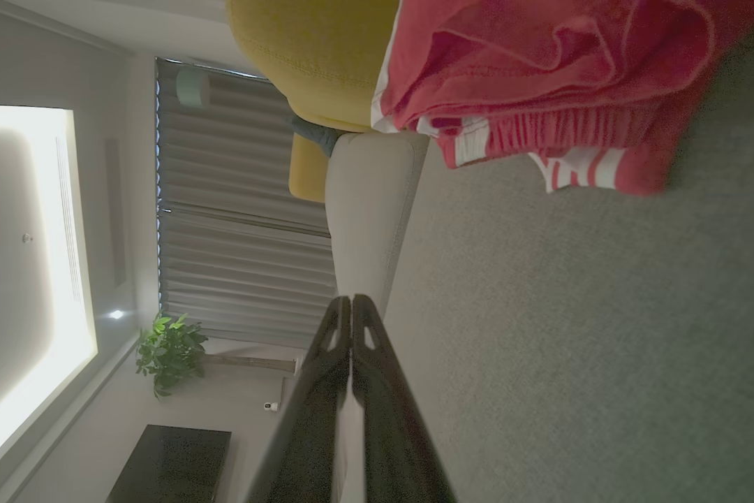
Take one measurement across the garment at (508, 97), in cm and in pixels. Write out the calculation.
Real size ~ 14.3 cm
Opposite edges: (374, 97), (701, 97)
Size in pixels = 701 - 374 = 327 px
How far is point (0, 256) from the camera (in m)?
2.196
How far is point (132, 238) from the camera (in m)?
3.841
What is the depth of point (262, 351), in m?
4.252
